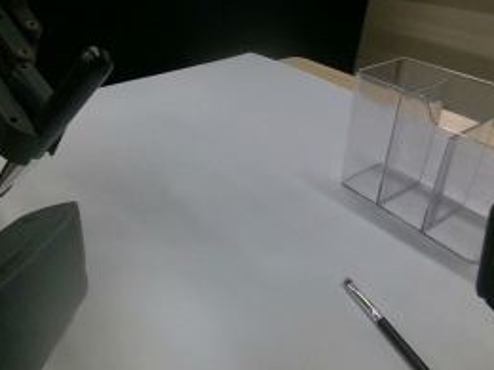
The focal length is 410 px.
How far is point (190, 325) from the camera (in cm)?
23.9
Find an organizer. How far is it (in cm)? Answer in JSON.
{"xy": [453, 137], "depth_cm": 25.6}
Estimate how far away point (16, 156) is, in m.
0.178
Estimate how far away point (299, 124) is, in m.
0.456
